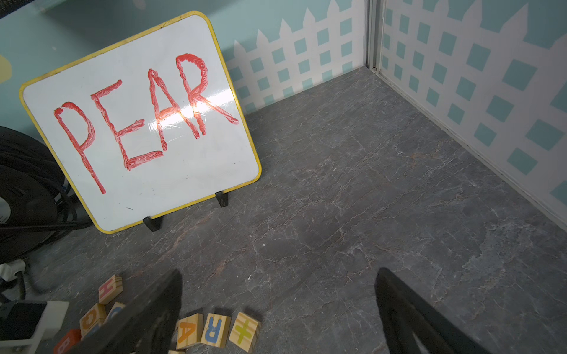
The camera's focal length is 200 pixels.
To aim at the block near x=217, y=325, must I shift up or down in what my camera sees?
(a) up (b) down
b
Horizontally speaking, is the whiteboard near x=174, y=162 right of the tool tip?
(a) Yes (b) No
b
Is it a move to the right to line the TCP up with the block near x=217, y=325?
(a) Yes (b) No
b
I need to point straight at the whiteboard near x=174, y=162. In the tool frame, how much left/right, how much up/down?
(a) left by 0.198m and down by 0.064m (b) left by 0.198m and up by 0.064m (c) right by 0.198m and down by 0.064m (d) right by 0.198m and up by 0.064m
a
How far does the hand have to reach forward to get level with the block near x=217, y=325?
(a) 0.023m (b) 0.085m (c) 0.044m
b
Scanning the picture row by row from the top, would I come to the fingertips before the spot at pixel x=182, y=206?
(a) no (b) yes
a
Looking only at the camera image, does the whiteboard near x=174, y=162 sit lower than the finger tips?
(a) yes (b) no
b
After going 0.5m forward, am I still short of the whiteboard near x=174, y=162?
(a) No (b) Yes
a
